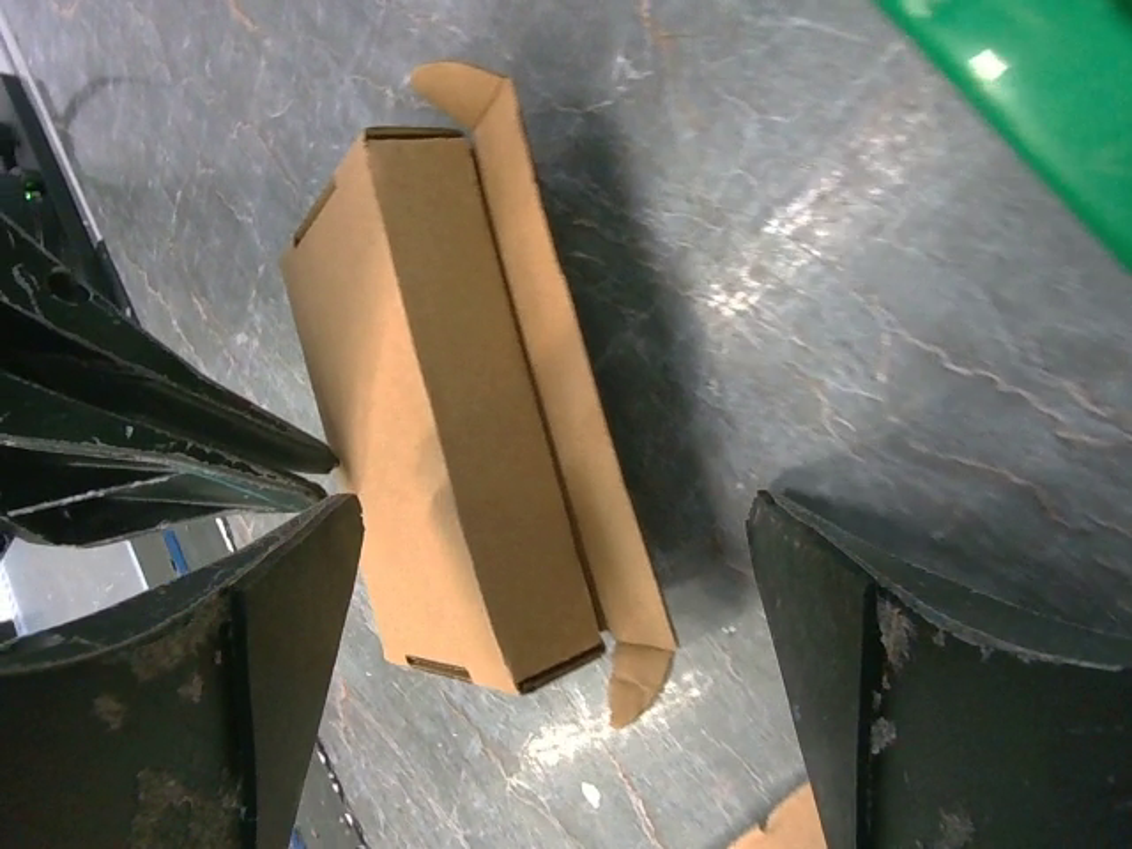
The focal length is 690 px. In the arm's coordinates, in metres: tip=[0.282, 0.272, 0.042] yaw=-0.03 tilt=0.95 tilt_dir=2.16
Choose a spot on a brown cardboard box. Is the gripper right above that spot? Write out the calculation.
Brown cardboard box: at (504, 552)
Going straight down, the gripper lands at: (585, 498)
Gap right in the image ≈ -0.012 m
Gap up in the image ≈ -0.011 m
Image right, in the arm's axes = (cos(yaw), sin(yaw)) = (cos(-0.03), sin(-0.03)) = (1.000, -0.030)
Image up, in the arm's axes = (-sin(yaw), cos(yaw)) = (0.030, 1.000)
Move = gap right · image right + gap up · image up = -0.012 · (1.000, -0.030) + (-0.011) · (0.030, 1.000) = (-0.012, -0.011) m
New position = tip + move = (0.282, 0.272) + (-0.012, -0.011) = (0.270, 0.261) m
Distance to move = √((-0.012)² + (-0.011)²) = 0.016 m
Lined up (within 0.02 m)? 0.016 < 0.02, so yes
